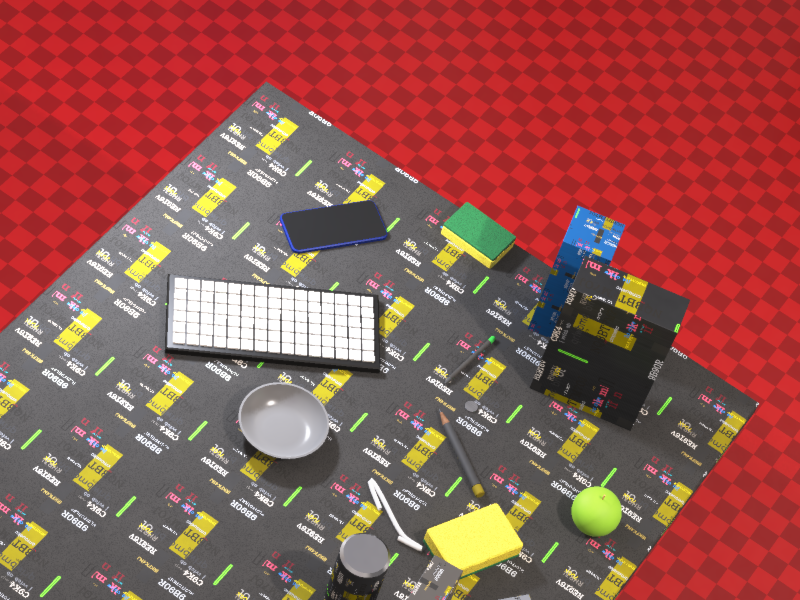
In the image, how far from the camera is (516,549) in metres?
3.424

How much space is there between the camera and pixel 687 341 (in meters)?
4.759

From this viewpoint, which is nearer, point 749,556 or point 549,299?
point 549,299

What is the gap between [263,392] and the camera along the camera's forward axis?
3.501 m

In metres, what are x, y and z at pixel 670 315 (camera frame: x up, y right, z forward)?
(-0.021, 0.363, 3.441)

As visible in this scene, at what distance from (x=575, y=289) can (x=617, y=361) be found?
0.139m

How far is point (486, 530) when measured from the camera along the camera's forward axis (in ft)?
11.245

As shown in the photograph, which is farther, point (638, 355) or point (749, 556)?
point (749, 556)

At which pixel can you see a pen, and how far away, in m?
[470, 359], 3.621 m

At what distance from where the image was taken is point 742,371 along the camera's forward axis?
4.743m

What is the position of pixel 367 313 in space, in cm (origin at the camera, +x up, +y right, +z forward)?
(-1.9, -4.6, 362.2)

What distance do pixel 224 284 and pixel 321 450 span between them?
290 millimetres

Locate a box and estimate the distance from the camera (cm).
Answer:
(609, 343), 348.9 cm

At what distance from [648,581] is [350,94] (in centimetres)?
116.0

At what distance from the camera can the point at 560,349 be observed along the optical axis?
11.598ft

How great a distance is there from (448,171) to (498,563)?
1.580 metres

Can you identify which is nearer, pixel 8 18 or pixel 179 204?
pixel 179 204

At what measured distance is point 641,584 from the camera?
4417 millimetres

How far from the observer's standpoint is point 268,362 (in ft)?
11.660
